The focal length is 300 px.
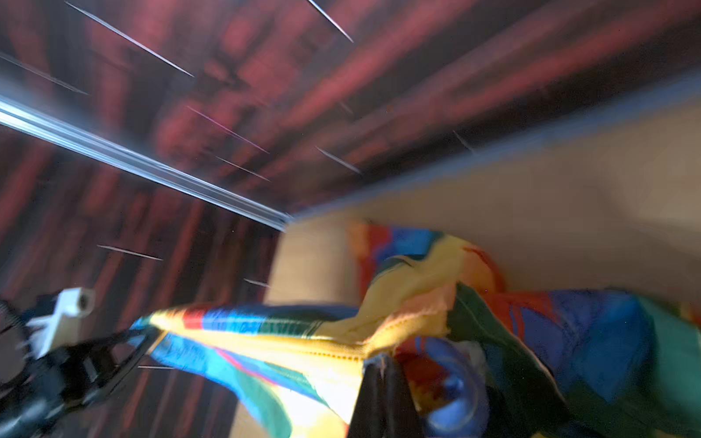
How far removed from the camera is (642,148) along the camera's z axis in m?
0.290

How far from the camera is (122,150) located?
75.5 centimetres

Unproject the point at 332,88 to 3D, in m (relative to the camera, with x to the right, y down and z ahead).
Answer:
(-0.022, -0.168, 0.401)

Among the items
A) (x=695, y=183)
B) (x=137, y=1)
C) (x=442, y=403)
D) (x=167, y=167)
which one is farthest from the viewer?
(x=167, y=167)

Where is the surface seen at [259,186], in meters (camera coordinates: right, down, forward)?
(-0.231, -0.081, 0.793)

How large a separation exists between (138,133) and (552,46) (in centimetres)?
74.3

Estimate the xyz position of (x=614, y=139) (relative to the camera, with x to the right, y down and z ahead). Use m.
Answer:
(0.312, -0.089, 0.312)

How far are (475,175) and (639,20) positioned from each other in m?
0.244

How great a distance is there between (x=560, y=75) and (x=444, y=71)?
5.17 inches

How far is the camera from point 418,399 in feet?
0.313

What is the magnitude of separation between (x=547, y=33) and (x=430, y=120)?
0.173 metres

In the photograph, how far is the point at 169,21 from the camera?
358 millimetres

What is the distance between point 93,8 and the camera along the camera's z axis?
1.203ft

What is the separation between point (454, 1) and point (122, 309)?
0.877m

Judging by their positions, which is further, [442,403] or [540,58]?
[540,58]

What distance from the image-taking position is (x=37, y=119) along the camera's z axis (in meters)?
0.675

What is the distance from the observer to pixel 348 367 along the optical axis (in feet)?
0.394

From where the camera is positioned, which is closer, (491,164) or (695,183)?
(695,183)

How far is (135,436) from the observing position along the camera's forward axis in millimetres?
732

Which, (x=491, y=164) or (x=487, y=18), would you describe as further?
(x=491, y=164)

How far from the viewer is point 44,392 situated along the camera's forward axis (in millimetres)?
365

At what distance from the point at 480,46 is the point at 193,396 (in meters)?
0.952

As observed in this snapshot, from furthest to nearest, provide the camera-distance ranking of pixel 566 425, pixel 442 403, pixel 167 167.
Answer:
pixel 167 167 > pixel 566 425 > pixel 442 403
